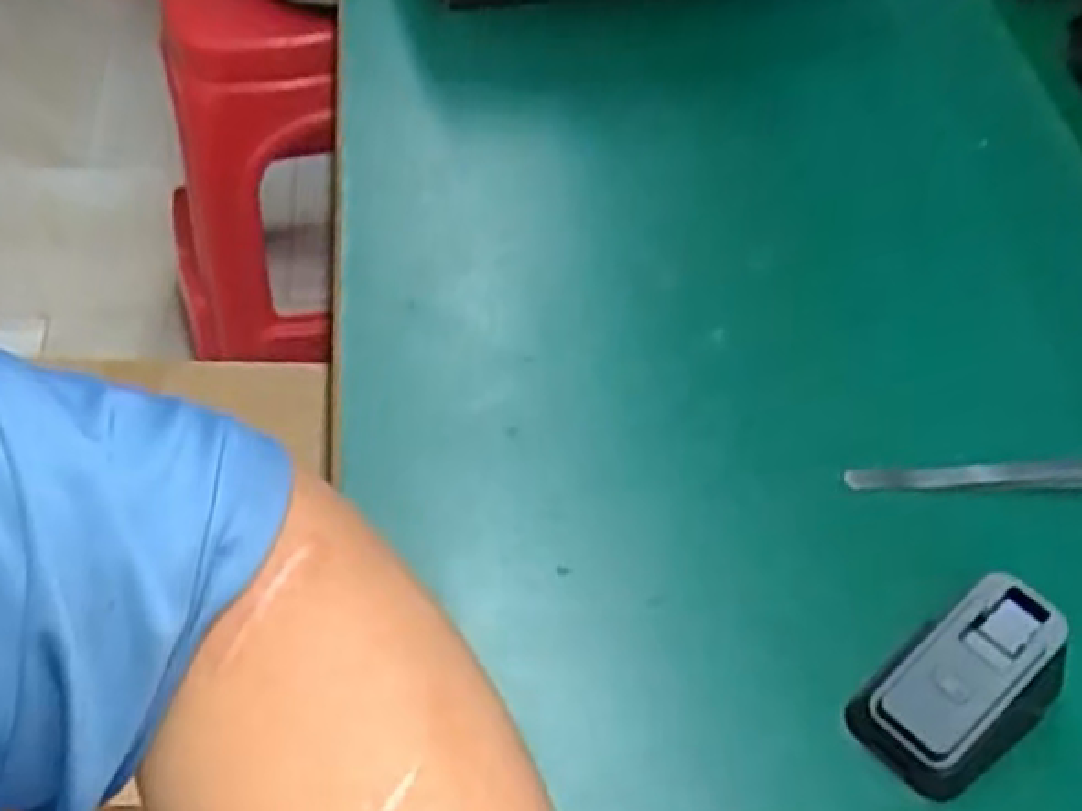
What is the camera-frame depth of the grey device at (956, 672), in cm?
38.7
